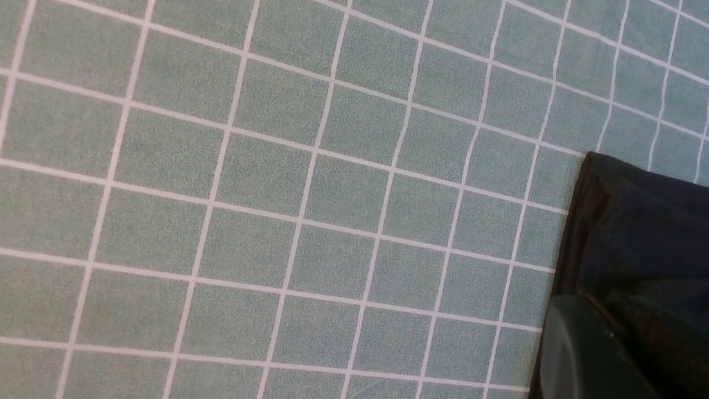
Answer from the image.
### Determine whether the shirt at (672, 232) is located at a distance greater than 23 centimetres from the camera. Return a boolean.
True

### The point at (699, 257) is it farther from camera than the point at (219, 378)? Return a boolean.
True

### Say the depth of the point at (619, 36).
Approximately 38.2 centimetres

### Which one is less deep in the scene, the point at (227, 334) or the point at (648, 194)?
The point at (227, 334)

